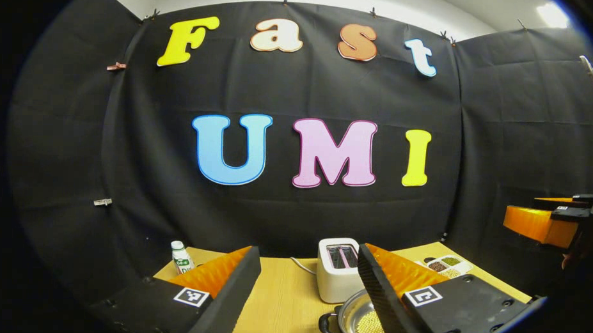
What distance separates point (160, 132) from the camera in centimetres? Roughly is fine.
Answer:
Point (160, 132) lies at roughly 76 cm from the camera.
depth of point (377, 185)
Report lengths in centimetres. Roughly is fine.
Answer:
The depth of point (377, 185) is 87 cm.
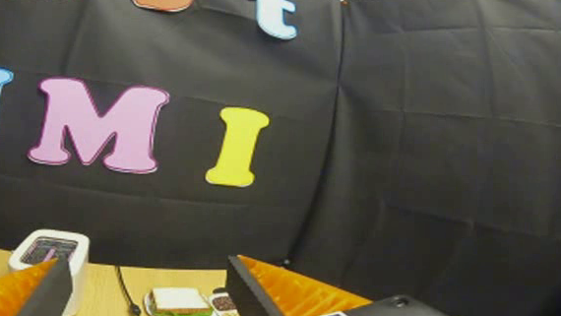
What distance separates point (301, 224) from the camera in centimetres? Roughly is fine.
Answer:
Point (301, 224) lies at roughly 101 cm from the camera.
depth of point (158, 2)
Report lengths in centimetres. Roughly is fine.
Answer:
The depth of point (158, 2) is 68 cm.
